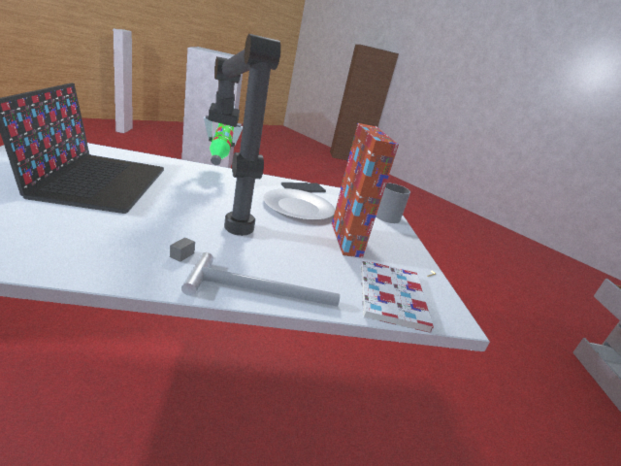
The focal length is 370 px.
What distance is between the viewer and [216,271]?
689 millimetres

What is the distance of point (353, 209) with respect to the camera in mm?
859

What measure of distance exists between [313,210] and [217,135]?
1.252 ft

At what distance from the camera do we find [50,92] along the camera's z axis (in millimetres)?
907

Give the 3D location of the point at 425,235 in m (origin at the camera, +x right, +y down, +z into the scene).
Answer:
(0.873, 0.018, 2.795)

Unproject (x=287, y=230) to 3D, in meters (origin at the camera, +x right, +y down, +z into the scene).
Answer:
(-0.059, -0.006, 0.956)

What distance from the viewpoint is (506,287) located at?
231.3cm

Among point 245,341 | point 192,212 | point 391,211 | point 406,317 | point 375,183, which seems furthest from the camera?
point 245,341

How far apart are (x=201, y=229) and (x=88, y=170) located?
0.404 m

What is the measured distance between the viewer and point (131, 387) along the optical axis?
3.855ft

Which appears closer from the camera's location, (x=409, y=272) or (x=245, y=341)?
(x=409, y=272)

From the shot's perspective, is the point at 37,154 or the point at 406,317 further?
the point at 37,154

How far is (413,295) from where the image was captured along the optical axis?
77.4cm

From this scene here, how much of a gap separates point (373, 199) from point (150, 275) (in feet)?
1.603

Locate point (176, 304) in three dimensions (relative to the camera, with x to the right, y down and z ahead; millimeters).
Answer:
(-229, 121, 627)

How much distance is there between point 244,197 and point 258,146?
0.402 ft

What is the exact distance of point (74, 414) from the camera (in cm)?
106.4

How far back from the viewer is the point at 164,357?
1304 millimetres

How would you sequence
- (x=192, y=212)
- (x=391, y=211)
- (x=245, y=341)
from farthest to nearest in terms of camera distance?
(x=245, y=341) → (x=391, y=211) → (x=192, y=212)

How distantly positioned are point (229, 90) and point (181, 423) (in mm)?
979

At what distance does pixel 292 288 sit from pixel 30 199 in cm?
63.1

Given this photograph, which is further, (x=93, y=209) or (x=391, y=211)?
(x=391, y=211)

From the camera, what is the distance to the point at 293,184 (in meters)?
1.249
